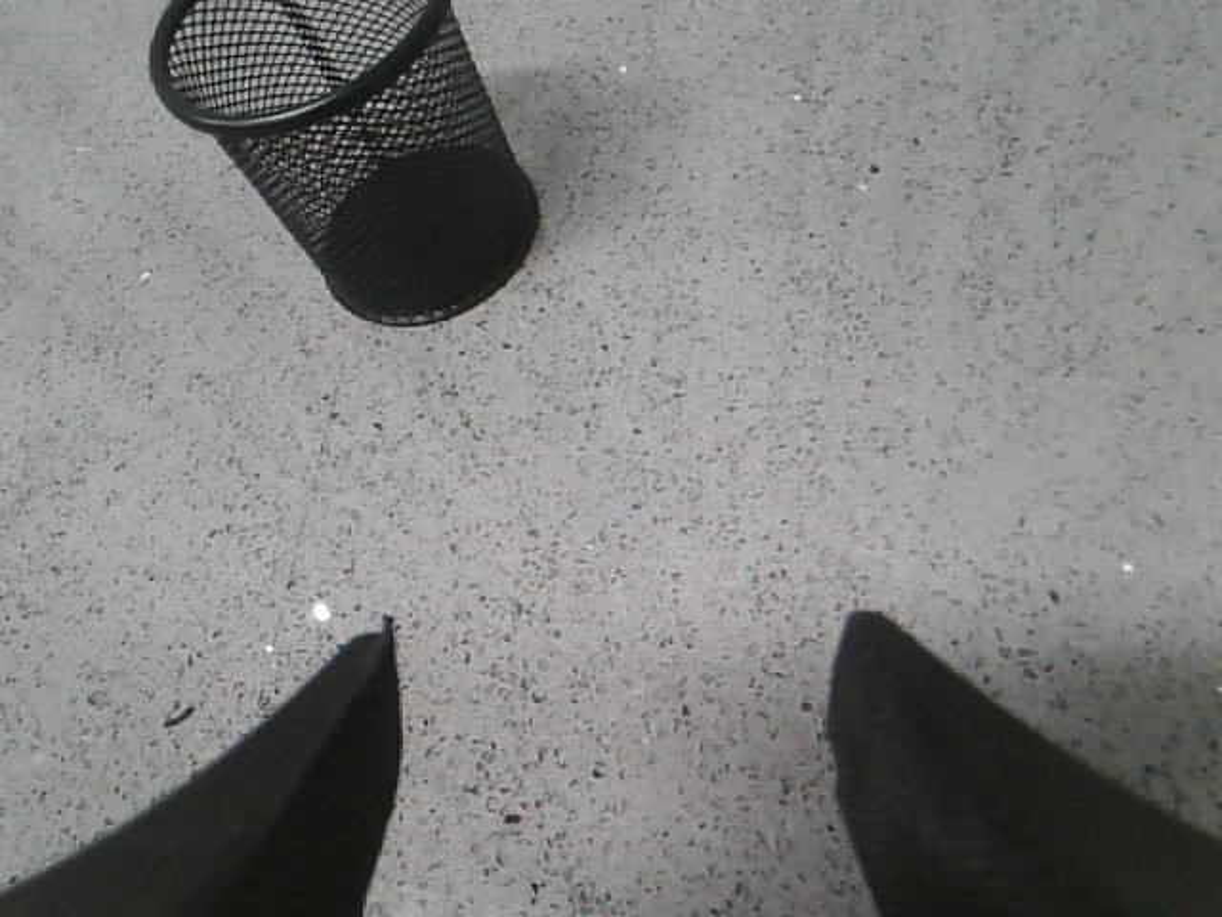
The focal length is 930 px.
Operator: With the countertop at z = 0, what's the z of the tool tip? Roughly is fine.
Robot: I'd estimate 13cm.
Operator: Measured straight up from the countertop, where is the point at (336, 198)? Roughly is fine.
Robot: It's 6cm up.
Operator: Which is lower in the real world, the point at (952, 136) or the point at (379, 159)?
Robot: The point at (952, 136) is lower.
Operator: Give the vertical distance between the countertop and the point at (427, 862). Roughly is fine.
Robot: Its height is 0cm.
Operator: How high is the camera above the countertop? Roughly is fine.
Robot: The camera is at 24cm.
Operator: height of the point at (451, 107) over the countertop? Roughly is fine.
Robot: Its height is 7cm.
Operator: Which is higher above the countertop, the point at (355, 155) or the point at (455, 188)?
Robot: It's the point at (355, 155).
